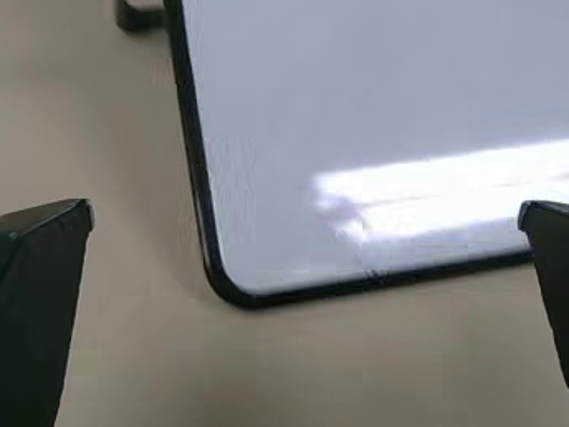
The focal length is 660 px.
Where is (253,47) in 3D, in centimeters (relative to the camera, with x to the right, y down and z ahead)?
(-0.9, -4.7, 18.3)

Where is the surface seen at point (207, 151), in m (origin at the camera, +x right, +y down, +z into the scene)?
(-0.021, -0.017, 0.176)

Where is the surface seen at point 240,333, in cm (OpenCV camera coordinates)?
(-1.2, 3.1, 17.2)

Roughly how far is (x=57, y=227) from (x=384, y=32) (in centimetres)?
13.5

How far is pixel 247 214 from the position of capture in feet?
0.570

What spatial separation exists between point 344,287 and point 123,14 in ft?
0.486

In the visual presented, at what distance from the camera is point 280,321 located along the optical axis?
0.176 m

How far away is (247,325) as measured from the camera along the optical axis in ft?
0.573

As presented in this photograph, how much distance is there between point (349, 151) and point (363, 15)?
0.043m

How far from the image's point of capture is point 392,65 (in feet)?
0.627

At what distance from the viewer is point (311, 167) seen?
0.181 m

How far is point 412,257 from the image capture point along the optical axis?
178 millimetres

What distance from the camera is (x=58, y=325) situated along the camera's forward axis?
8.6 centimetres

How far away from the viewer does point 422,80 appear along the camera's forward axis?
19.2cm

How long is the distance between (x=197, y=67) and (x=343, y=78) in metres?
0.042

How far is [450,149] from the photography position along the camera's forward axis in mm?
189
